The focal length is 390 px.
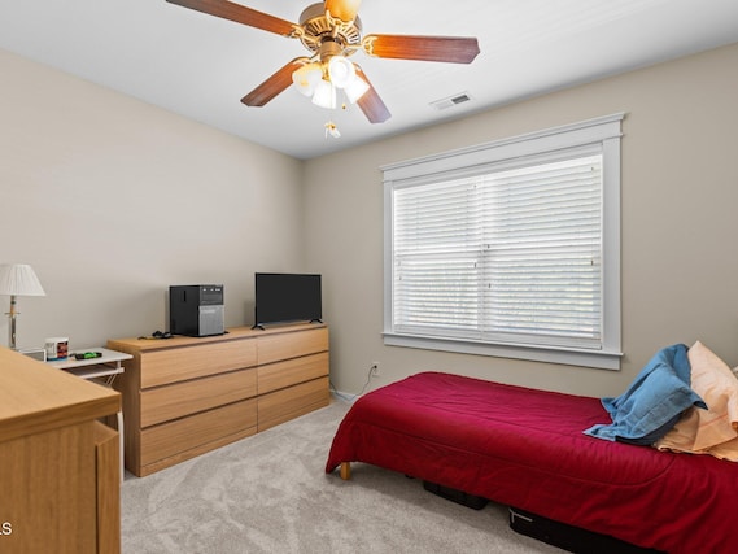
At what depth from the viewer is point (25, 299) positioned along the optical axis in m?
2.52

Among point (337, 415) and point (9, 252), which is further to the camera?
point (337, 415)

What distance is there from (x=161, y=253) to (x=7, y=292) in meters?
1.09

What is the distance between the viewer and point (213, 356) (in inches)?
114

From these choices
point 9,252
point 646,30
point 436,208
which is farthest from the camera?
point 436,208

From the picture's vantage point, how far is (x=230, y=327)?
361 cm

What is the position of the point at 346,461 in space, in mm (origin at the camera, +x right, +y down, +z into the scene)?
(-130, 1120, 2353)

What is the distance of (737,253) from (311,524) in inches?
111

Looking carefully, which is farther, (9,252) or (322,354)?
(322,354)

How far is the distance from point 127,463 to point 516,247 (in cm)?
313

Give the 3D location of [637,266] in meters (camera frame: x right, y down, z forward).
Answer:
(1.78, -0.07, 2.48)

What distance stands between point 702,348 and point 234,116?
11.9 feet

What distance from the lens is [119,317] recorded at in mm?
2934

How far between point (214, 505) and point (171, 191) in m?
2.36

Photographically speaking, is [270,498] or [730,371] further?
[270,498]

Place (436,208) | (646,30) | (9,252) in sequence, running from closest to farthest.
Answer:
(646,30)
(9,252)
(436,208)

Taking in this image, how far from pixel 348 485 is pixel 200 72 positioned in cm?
281

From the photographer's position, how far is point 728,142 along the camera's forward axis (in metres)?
2.21

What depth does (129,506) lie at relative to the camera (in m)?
2.18

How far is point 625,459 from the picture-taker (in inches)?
64.4

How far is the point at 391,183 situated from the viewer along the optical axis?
3.67 metres

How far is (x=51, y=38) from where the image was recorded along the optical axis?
2.29 meters

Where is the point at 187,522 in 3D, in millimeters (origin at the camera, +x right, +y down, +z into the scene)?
(-931, 1261, 2023)
